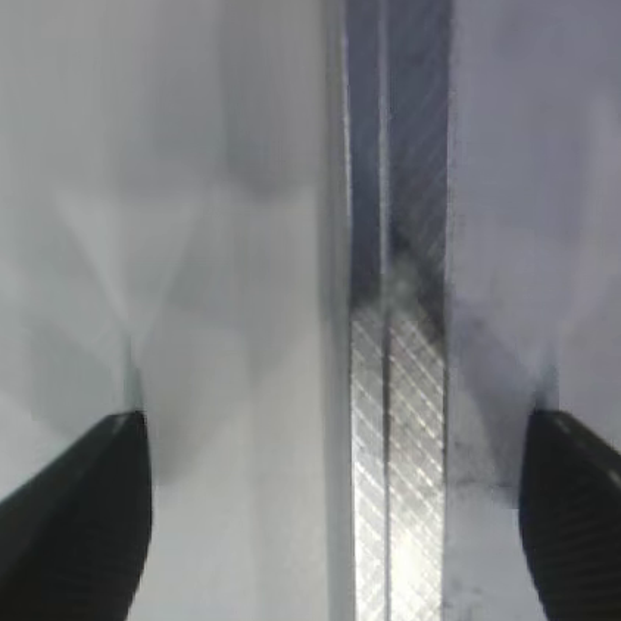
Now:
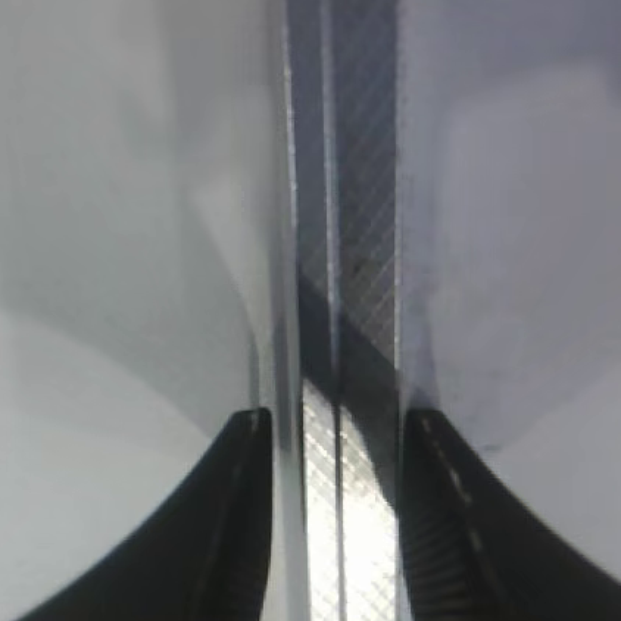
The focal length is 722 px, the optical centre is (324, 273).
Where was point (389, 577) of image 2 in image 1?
[434, 608]
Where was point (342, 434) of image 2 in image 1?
[389, 465]
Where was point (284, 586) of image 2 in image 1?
[329, 617]
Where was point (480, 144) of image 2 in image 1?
[522, 182]
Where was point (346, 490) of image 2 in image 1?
[393, 520]
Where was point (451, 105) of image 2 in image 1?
[494, 145]
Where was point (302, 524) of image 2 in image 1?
[347, 555]
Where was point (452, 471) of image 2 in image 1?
on the gripper
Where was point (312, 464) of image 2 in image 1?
[360, 494]
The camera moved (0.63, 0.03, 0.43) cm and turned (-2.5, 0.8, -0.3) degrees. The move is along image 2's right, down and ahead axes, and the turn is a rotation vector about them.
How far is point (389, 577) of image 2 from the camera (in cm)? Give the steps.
Match in image 1: (434, 608)
Lens distortion: small
Without the rotation = (434, 608) rotated by (2.5, -0.8, 0.3) degrees = (420, 570)
Shift in x = 420 − 389 = 31 px
Pixels from centre = 420 − 324 = 96 px
Depth = (focal length × move right − pixels from centre × move ahead) / shift = (722 × 0.63 − 96 × 0.43) / 31 = (454.86 − 41.28) / 31 = 413.58 / 31 = 13.3 cm
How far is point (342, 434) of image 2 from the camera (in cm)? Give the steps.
Match in image 1: (389, 465)
Lens distortion: small
Without the rotation = (389, 465) rotated by (2.5, -0.8, 0.3) degrees = (377, 432)
Shift in x = 377 − 342 = 35 px
Pixels from centre = 377 − 324 = 53 px
Depth = (focal length × move right − pixels from centre × move ahead) / shift = (722 × 0.63 − 53 × 0.43) / 35 = (454.86 − 22.79) / 35 = 432.07 / 35 = 12.3 cm
